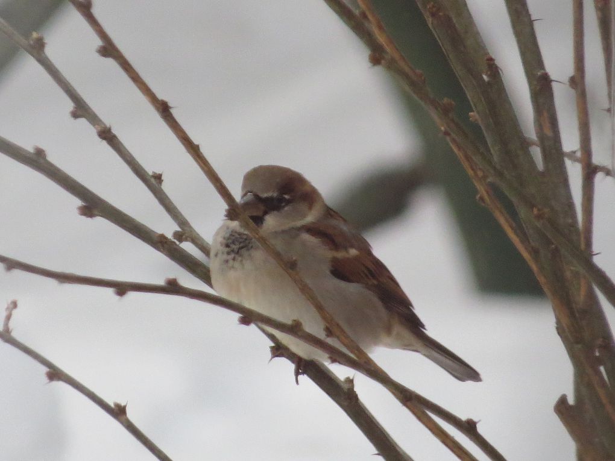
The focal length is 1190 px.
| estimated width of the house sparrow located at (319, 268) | 56 mm |
